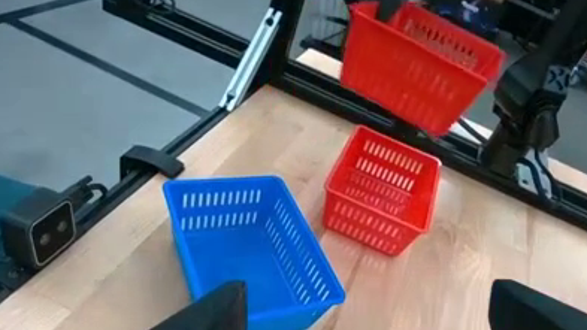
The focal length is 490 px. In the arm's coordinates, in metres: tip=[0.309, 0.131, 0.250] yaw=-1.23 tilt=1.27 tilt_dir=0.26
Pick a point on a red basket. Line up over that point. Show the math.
Red basket: pixel (420, 64)
Going straight down, the gripper lands: below the picture
Offset right in the picture ≈ 0.076 m
Offset up in the picture ≈ 0.285 m
Picture right, in the arm's axes = (cos(yaw), sin(yaw)) = (cos(-1.23), sin(-1.23)) = (0.334, -0.942)
Picture up, in the arm's axes = (-sin(yaw), cos(yaw)) = (0.942, 0.334)
Move = offset right × picture right + offset up × picture up = 0.076 × (0.334, -0.942) + 0.285 × (0.942, 0.334) = (0.294, 0.024) m
Target = tip + move = (0.309, 0.131) + (0.294, 0.024) = (0.603, 0.155) m
Distance to move = √(0.294² + 0.024²) = 0.295 m
Lined up to begin with (within 0.02 m)? 0.295 ≥ 0.02, so no
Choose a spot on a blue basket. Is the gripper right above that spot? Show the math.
Blue basket: pixel (245, 238)
Going straight down, the gripper lands: below the picture
Offset right in the picture ≈ -0.025 m
Offset up in the picture ≈ 0.278 m
Picture right, in the arm's axes = (cos(yaw), sin(yaw)) = (cos(-1.23), sin(-1.23)) = (0.334, -0.942)
Picture up, in the arm's axes = (-sin(yaw), cos(yaw)) = (0.942, 0.334)
Move = offset right × picture right + offset up × picture up = -0.025 × (0.334, -0.942) + 0.278 × (0.942, 0.334) = (0.254, 0.116) m
Target = tip + move = (0.309, 0.131) + (0.254, 0.116) = (0.563, 0.247) m
Distance to move = √(0.254² + 0.116²) = 0.279 m
Lined up (within 0.02 m)? 0.279 ≥ 0.02, so no
